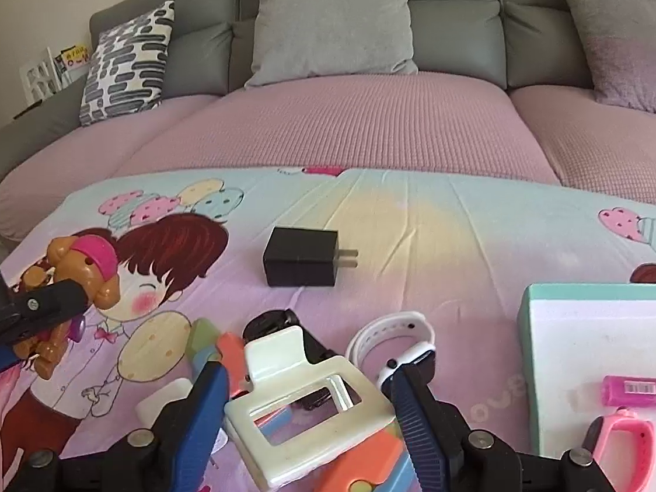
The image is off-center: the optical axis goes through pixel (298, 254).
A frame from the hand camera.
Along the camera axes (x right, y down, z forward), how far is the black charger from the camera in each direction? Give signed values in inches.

(-0.2, -0.5, 10.0)

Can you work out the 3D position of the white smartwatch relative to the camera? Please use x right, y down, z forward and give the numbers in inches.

(2.1, 1.4, 8.6)

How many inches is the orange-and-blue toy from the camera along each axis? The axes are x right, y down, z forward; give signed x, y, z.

(1.0, 3.9, 5.8)

